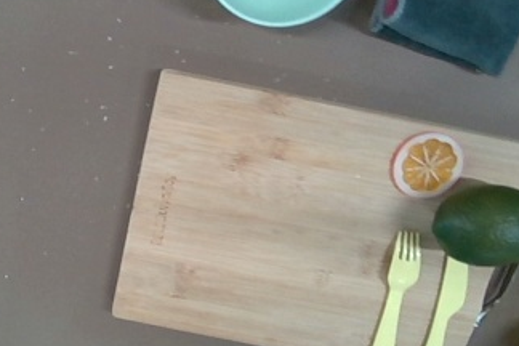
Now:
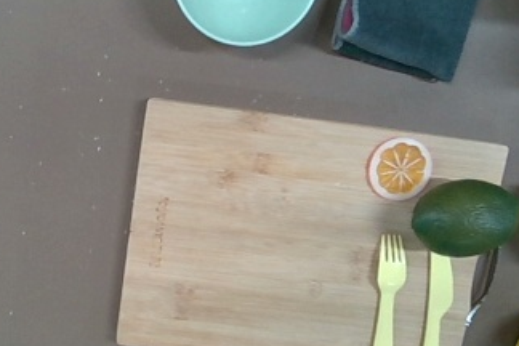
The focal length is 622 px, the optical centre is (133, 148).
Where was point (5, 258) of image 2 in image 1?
[2, 223]
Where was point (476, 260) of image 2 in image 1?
[495, 267]
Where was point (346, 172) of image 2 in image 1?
[369, 164]
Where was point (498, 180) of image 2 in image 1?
out of view
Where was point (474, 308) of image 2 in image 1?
[486, 310]
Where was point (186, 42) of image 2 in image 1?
[208, 11]
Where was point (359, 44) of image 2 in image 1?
[401, 30]
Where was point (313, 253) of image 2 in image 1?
[323, 244]
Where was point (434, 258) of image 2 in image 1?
[451, 260]
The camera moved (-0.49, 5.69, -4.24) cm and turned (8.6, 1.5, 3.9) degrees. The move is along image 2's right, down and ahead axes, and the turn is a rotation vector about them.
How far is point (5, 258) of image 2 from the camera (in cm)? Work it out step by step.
Same point in image 1: (2, 223)
Lens distortion: small
With the camera's turn undone = (2, 223) rotated by (-8.6, -1.5, -3.9) degrees = (-11, 331)
Shift in y = 331 - 258 = 73 px
Pixels from centre = 331 - 148 = 183 px
Depth = (focal length * move down - pixels from centre * move ahead) / shift = (622 * 5.69 - 183 * (-4.24)) / 73 = (3539.18 - (-775.92)) / 73 = 4315.1 / 73 = 59.1 cm
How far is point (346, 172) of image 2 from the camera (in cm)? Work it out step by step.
Same point in image 1: (369, 164)
Lens distortion: small
With the camera's turn undone = (369, 164) rotated by (-8.6, -1.5, -3.9) degrees = (357, 242)
Shift in y = 242 - 172 = 70 px
Pixels from centre = 242 - 148 = 94 px
Depth = (focal length * move down - pixels from centre * move ahead) / shift = (622 * 5.69 - 94 * (-4.24)) / 70 = (3539.18 - (-398.56)) / 70 = 3937.74 / 70 = 56.3 cm
